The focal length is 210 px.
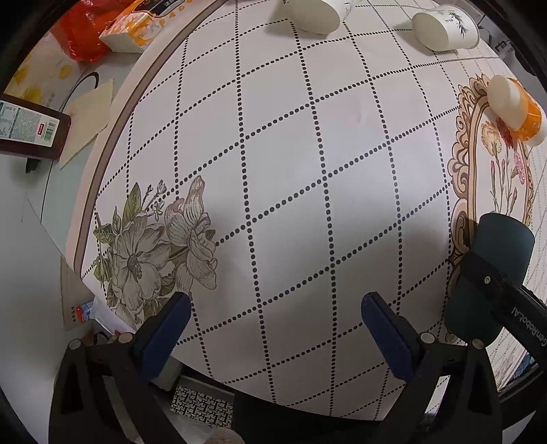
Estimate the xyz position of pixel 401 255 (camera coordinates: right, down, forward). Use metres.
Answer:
(0.098, 0.019, 0.141)

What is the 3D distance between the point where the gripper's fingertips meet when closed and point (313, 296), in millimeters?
36

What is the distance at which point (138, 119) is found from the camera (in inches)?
5.87

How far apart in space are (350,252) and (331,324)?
2.31 inches

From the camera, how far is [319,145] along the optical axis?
140mm

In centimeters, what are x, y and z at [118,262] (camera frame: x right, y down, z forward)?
(-15.1, 3.0, 15.9)

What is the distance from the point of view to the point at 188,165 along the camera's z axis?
14.8 cm

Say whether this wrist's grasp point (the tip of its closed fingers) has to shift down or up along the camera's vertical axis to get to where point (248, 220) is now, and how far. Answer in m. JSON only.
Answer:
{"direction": "up", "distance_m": 0.042}

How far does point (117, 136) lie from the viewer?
0.498 ft

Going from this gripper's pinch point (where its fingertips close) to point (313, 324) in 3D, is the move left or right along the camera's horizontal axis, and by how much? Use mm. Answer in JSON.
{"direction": "right", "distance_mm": 30}

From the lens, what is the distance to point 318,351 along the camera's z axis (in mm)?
150

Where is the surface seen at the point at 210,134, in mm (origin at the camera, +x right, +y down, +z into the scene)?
(-50, -75, 145)

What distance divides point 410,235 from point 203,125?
18.5cm

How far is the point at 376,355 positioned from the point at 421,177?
6.18 inches

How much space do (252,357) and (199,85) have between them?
0.240m

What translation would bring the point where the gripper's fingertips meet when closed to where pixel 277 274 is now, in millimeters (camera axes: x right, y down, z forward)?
(2, -4, 17)

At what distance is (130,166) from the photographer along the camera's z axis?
152 millimetres

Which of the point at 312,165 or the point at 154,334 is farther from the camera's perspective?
the point at 312,165

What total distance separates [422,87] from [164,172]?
25.0 centimetres

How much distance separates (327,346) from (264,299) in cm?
6.7

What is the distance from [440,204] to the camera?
0.443ft

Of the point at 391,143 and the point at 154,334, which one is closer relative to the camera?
the point at 154,334

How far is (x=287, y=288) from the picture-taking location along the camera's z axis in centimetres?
14.8

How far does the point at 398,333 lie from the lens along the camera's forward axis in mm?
69
